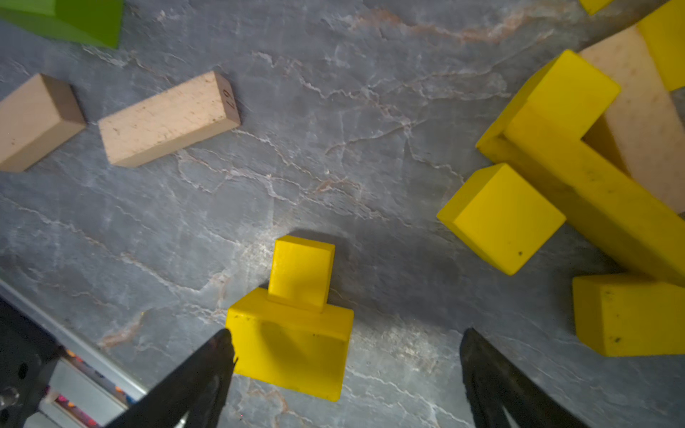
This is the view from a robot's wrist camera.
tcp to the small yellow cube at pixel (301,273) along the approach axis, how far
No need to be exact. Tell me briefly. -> Around 0.03 m to go.
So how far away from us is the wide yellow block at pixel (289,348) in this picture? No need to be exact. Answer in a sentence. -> Its depth is about 0.11 m.
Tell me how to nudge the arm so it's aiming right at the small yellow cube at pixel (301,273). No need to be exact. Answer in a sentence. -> Jog 0.02 m left and 0.01 m up.
